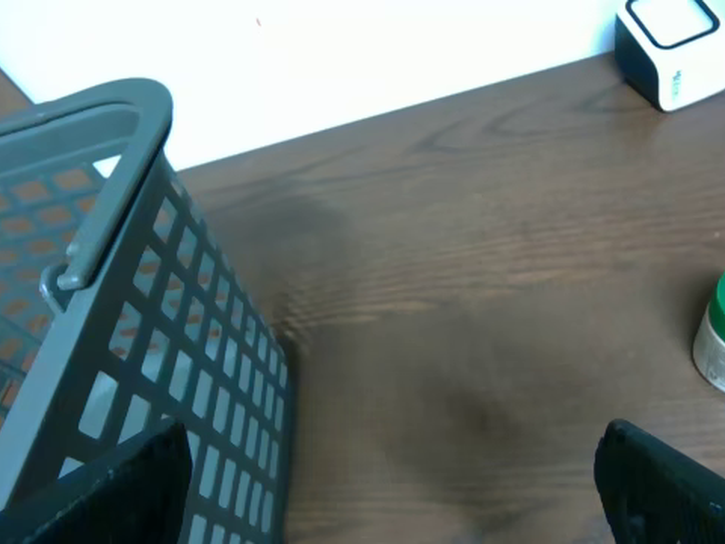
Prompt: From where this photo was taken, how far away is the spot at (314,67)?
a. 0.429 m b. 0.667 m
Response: b

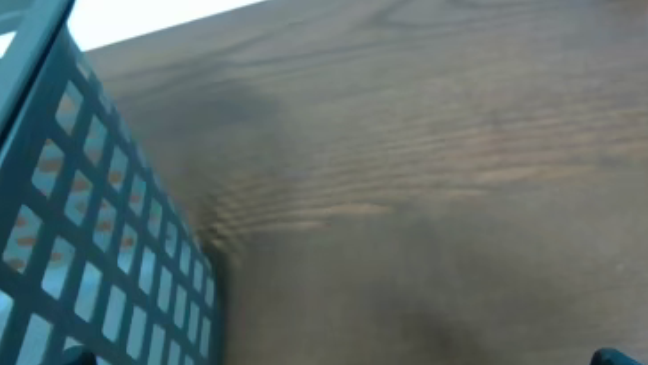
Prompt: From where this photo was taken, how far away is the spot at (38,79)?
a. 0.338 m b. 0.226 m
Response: b

